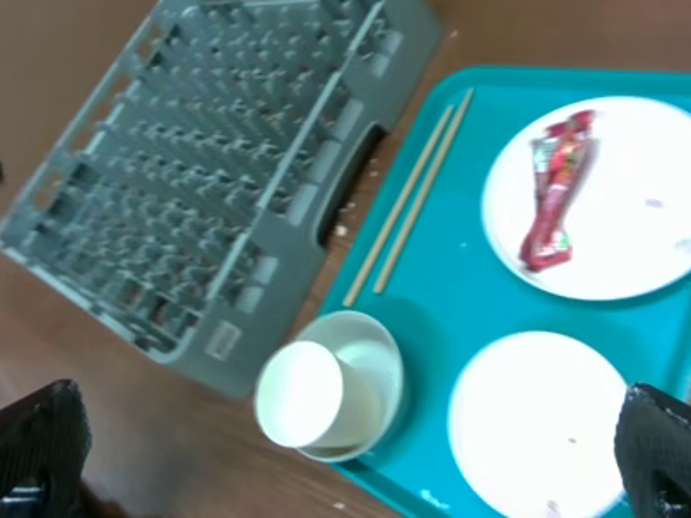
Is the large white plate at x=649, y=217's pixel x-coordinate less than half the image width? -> no
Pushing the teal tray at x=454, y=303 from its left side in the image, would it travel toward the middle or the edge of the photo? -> the edge
